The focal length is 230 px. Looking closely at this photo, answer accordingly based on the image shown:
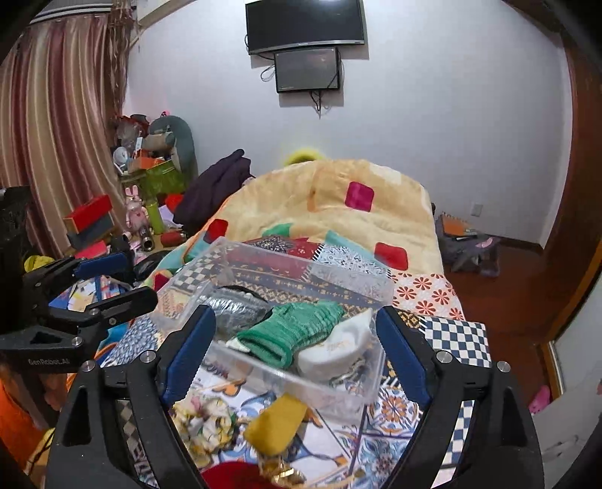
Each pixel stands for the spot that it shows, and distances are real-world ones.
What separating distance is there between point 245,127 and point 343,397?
168.4 centimetres

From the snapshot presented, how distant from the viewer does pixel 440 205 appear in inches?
54.77

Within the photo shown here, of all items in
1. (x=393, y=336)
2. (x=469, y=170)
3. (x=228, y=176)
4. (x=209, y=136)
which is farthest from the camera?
(x=209, y=136)

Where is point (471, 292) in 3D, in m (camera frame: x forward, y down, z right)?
(1.022, 0.246, 1.008)

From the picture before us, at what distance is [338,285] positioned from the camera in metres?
0.31

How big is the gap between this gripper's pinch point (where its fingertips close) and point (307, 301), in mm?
212

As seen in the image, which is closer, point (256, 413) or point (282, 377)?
point (282, 377)

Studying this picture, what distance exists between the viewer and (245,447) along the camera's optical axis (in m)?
0.17

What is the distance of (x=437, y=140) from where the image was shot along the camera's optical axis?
3.787ft

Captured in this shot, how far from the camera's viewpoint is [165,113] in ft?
4.90

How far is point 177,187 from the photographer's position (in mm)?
1602

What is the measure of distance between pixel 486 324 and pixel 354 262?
1.01m

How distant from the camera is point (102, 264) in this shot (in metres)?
0.17

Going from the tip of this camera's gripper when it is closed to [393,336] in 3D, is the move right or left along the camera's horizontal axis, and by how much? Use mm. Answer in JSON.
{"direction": "right", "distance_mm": 43}

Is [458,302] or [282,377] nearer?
[282,377]

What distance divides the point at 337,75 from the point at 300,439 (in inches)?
59.74

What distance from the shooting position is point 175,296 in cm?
26.4

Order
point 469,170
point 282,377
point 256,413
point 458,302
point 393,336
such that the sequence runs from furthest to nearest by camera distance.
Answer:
point 469,170 > point 458,302 > point 256,413 > point 282,377 > point 393,336

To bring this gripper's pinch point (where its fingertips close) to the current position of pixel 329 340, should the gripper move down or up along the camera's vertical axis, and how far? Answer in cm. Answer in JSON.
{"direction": "down", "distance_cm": 5.7}

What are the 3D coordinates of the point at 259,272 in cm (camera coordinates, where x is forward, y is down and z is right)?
(37.4, 3.7, -5.5)

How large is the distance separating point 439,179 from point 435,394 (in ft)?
5.37

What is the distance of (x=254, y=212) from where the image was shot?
0.75 m

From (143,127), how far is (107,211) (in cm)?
104.4

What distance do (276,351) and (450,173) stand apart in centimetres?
160.7

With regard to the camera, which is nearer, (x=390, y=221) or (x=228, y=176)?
(x=390, y=221)

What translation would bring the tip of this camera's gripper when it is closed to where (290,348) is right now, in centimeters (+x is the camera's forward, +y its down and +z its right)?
(6.7, 5.3, -0.5)

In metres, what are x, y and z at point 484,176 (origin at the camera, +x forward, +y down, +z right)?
(1.149, -0.505, 1.319)
